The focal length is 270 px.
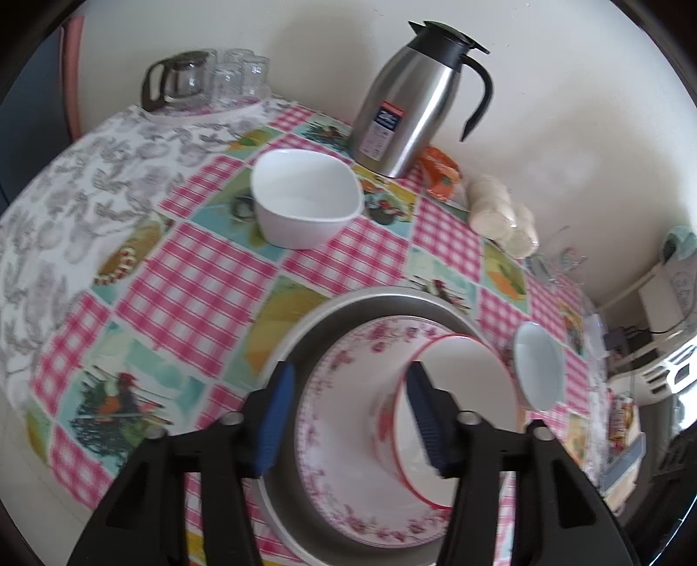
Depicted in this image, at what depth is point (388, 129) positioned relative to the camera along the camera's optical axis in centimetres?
32.8

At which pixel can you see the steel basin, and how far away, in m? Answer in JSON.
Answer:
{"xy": [314, 331], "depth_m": 0.170}

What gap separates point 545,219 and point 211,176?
26.79 inches

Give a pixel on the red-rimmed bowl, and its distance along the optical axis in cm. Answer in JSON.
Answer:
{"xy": [479, 377], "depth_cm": 17.6}

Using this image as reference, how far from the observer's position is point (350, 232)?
1.019ft

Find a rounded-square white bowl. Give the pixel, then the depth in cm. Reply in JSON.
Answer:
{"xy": [305, 200], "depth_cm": 30.5}

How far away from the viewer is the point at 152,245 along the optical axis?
0.215m

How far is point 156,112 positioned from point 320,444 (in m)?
0.558

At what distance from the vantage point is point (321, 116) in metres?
0.433

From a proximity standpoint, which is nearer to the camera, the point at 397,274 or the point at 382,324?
the point at 382,324

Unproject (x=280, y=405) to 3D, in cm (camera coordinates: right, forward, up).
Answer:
(-2.5, 9.3, -4.0)

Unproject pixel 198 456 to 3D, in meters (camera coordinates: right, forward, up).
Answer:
(-0.045, 0.061, -0.048)

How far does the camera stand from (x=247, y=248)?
0.829 feet

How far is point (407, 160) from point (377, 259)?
200 mm

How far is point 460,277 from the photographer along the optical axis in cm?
34.2

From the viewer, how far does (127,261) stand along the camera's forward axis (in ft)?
0.648

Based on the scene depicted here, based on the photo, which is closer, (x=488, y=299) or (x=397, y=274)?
(x=397, y=274)

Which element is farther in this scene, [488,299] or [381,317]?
[488,299]

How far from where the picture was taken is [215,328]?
206mm

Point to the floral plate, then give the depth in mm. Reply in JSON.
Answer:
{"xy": [349, 470], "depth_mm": 159}

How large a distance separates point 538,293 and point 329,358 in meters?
0.447
